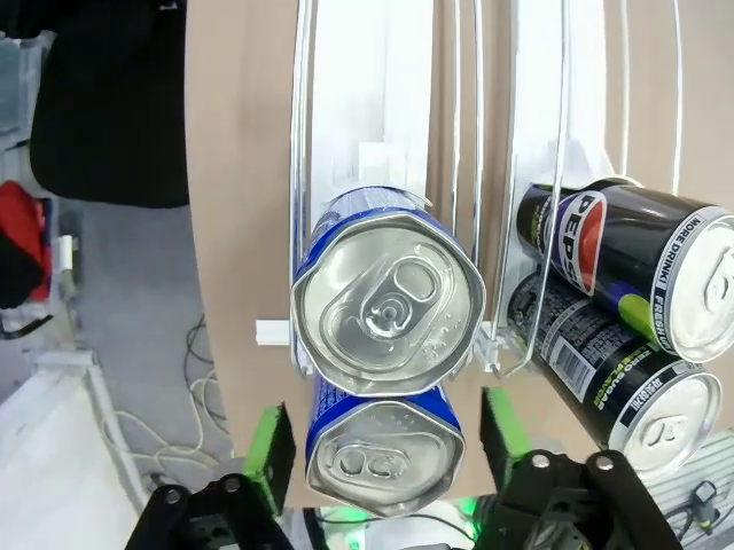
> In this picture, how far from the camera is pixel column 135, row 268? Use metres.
1.15 metres
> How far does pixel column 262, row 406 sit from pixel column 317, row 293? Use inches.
8 inches
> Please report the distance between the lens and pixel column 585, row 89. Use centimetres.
22 centimetres
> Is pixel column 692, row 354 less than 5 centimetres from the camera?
Nope
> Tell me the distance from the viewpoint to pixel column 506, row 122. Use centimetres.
22 centimetres
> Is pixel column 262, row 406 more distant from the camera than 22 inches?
Nope
